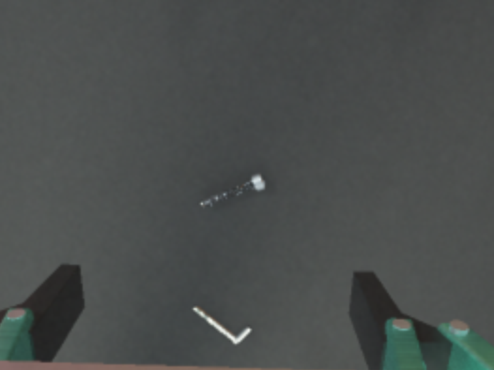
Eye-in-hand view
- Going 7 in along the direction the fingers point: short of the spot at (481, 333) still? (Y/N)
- N
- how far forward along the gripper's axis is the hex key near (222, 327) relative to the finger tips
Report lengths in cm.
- 10.4 cm
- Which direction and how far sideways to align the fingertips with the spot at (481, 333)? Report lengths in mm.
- Right by 156 mm
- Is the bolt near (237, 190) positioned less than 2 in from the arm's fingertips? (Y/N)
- N
